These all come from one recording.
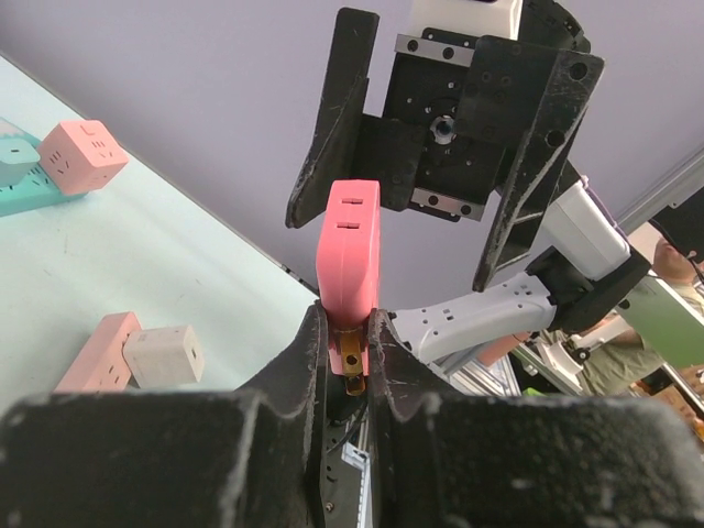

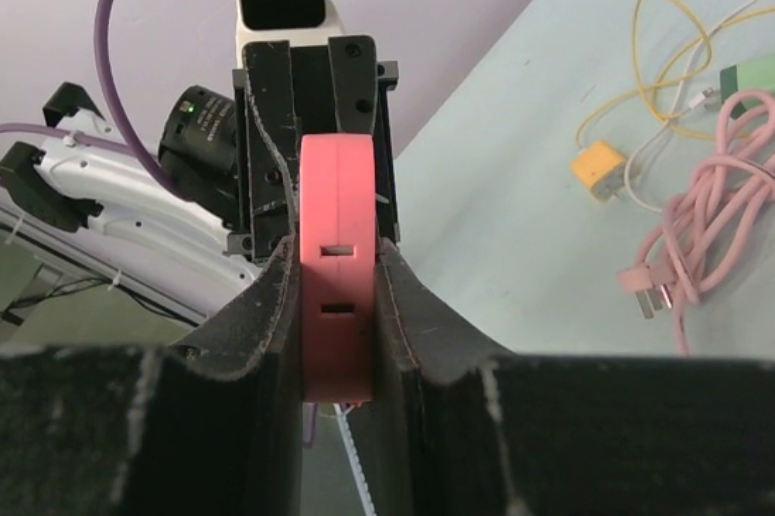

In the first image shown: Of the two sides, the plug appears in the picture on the left.
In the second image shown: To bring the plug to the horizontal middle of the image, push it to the left.
